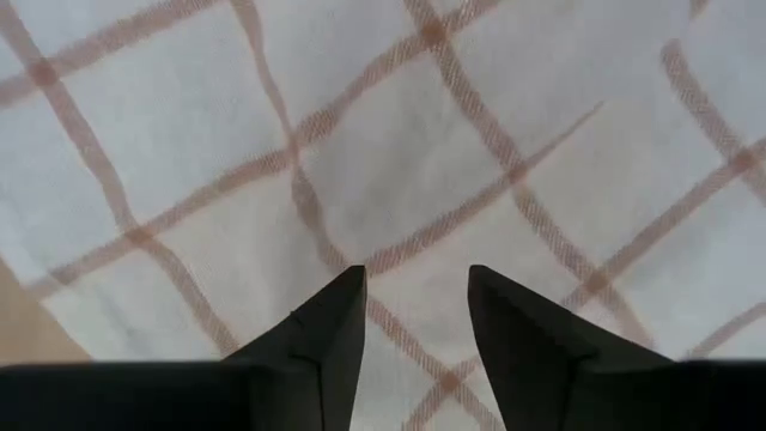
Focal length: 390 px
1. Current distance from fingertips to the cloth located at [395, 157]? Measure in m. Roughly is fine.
About 0.05 m.
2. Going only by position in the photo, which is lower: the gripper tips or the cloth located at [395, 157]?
The gripper tips.
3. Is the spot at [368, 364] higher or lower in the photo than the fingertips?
Lower.
